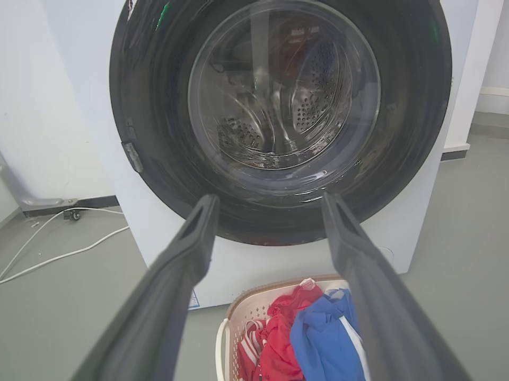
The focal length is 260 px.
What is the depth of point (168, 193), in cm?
41.8
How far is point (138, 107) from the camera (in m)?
0.355
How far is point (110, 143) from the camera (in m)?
0.398
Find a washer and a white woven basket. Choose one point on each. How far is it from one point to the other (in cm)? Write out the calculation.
Washer: pixel (330, 98), depth ≈ 45.2 cm
White woven basket: pixel (249, 306), depth ≈ 51.7 cm
Difference in the image plane ≈ 42.3 cm
Depth difference = 51.7 - 45.2 = 6.5 cm
Straight-line distance = √(difference in the image plane² + depth difference²) = √(42.3² + 6.5²) = 42.8 cm
